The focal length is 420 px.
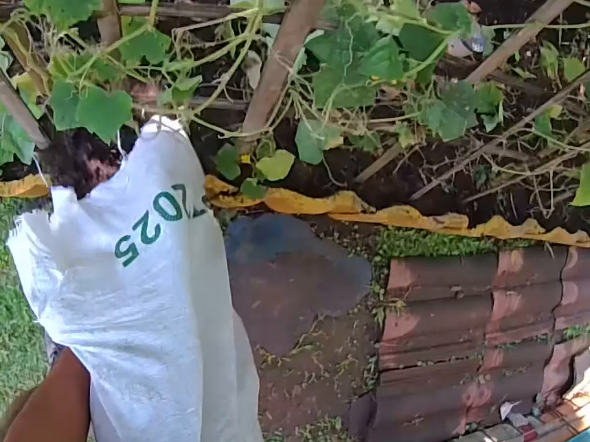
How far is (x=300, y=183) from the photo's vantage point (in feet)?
2.830

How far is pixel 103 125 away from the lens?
0.403m

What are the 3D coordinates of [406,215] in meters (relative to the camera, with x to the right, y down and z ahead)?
(0.243, -0.016, 0.894)

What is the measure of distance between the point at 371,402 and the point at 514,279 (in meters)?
0.630

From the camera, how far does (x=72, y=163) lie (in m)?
0.652

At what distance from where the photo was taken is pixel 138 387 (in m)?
0.358

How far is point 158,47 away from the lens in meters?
0.387

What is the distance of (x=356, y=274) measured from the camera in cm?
112.5

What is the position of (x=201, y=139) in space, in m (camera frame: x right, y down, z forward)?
(-0.168, -0.153, 0.762)

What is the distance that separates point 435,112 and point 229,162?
399 millimetres

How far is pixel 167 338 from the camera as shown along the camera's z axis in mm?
395

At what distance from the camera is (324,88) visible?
0.487m

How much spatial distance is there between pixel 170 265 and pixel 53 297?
0.142 meters

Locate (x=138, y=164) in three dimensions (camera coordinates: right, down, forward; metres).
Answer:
(-0.224, -0.086, 0.581)

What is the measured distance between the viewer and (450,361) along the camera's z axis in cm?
125.5

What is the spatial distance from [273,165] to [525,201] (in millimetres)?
841

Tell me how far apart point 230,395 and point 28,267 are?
29.0cm
